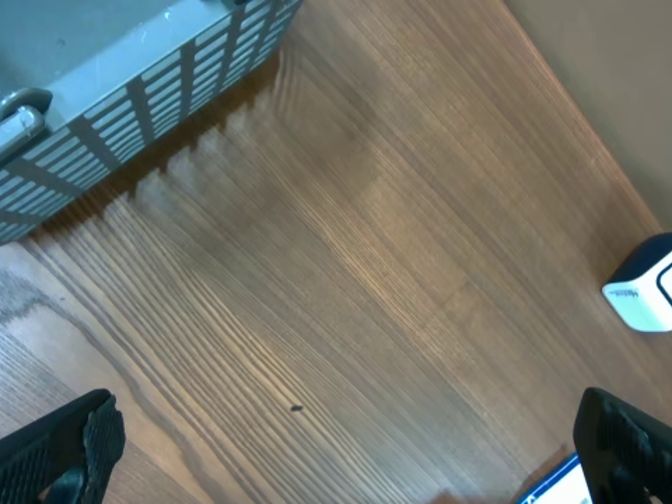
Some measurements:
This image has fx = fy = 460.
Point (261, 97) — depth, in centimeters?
about 47.9 cm
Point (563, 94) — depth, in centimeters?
about 58.6 cm
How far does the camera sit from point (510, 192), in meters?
about 0.558 m
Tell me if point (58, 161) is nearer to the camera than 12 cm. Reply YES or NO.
NO
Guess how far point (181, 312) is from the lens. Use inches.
about 17.7 in
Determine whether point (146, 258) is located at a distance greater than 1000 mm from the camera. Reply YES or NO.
NO
